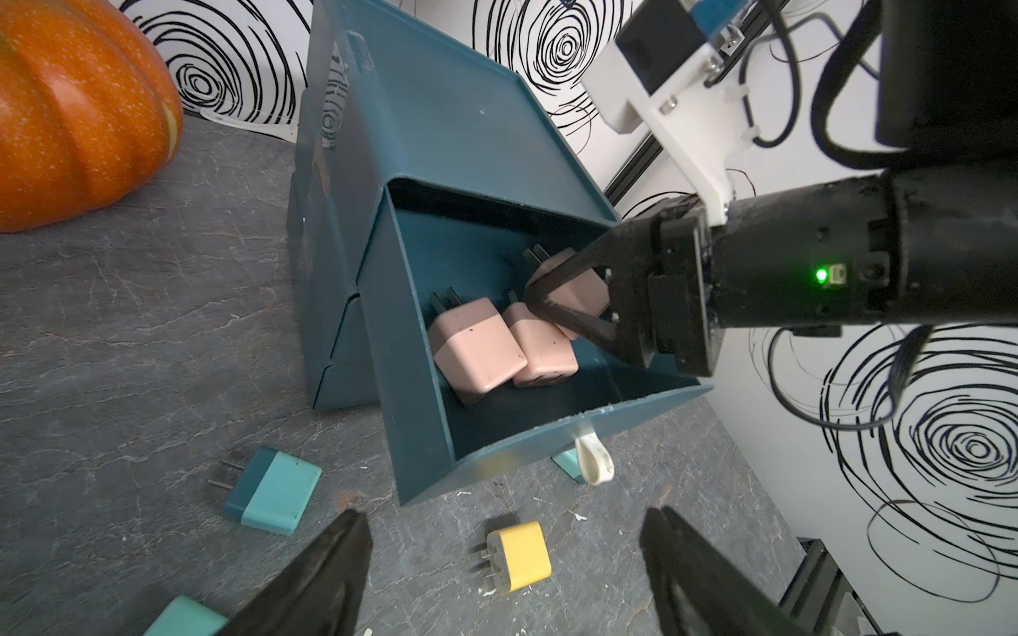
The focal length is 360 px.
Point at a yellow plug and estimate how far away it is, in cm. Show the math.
Pixel: (521, 564)
Edge pixels: (490, 565), (546, 550)
Span in the image = √((546 - 490)² + (565 - 550)²) = 58 px
Actual span ≈ 4.9 cm
Distance = focal length × actual span / span in the image = 360 × 4.9 / 58 = 30.4 cm
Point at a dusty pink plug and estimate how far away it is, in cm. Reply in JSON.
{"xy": [542, 341], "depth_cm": 21.8}
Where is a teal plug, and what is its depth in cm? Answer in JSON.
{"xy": [266, 502], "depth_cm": 22.8}
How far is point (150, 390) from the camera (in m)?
0.250
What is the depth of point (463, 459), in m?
0.112
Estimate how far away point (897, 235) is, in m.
0.122
